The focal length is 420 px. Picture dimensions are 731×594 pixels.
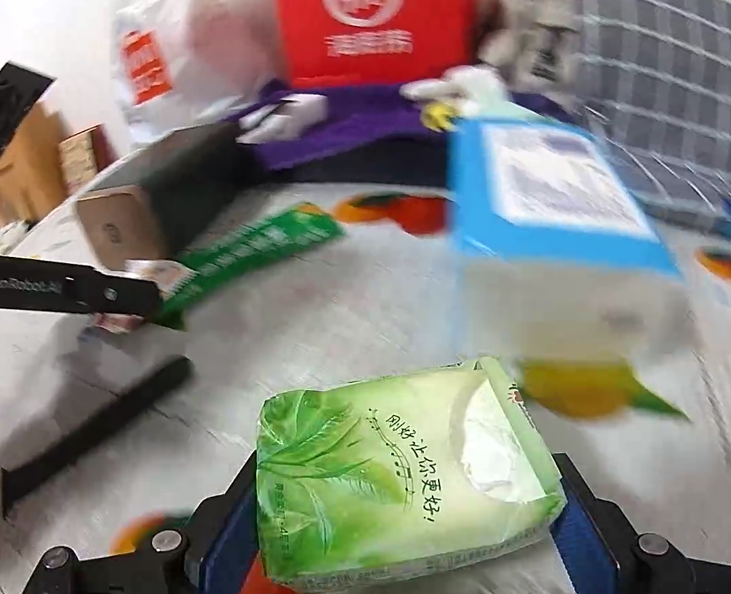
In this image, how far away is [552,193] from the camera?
0.16 meters

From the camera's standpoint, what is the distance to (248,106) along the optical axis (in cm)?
49.3

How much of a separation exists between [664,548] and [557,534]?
0.03 meters

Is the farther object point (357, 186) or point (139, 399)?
point (357, 186)

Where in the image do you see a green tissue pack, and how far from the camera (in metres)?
[402, 470], 0.093 metres

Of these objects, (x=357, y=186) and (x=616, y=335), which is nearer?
(x=616, y=335)

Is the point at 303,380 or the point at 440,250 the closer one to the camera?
the point at 303,380

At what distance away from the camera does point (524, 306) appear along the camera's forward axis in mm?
145

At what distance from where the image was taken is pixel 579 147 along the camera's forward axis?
19.9cm

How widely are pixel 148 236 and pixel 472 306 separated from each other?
0.21m

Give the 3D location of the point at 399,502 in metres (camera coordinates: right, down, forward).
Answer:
(0.007, 0.047, 0.087)

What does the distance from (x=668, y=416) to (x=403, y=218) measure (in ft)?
0.63

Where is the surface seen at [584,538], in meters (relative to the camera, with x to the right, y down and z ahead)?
(0.046, 0.051, 0.068)

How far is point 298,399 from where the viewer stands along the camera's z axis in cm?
11.1

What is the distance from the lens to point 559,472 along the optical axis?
0.09 meters

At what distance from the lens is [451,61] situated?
1.356ft

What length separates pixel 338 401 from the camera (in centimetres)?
11.0
